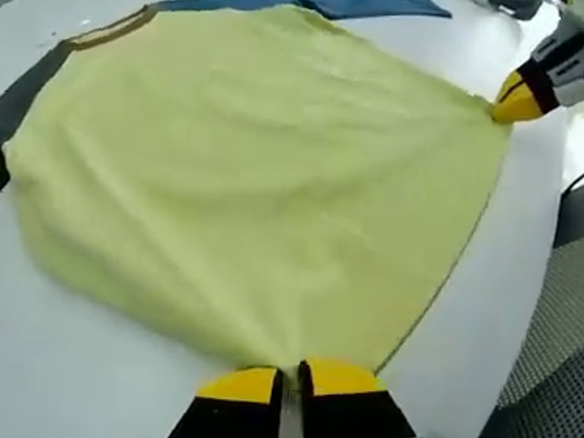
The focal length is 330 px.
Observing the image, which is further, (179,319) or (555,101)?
(555,101)

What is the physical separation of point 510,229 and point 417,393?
5.02 inches

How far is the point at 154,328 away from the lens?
0.134 metres

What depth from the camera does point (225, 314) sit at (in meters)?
0.139

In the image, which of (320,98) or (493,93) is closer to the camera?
(320,98)

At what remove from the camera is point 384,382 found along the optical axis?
131mm

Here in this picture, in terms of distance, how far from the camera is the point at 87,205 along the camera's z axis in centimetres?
16.3

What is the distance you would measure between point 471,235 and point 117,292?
19.9cm

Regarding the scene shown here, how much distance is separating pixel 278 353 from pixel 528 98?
0.867 ft

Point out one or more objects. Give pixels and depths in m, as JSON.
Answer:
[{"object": "collar", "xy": [114, 30], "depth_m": 0.289}, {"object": "garment", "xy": [244, 171], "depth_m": 0.188}, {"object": "white counter", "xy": [27, 387], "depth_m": 0.106}]

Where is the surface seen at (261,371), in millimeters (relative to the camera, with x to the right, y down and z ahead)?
(-10, 51, 101)

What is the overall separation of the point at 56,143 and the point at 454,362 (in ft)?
0.927

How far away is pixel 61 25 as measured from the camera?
0.323m

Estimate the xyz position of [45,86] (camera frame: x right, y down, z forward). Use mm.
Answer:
(-234, -127, 231)

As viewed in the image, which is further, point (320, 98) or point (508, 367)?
point (320, 98)

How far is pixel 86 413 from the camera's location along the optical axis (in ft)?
0.351

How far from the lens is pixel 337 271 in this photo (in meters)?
0.159

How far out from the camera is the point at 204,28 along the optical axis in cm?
29.1
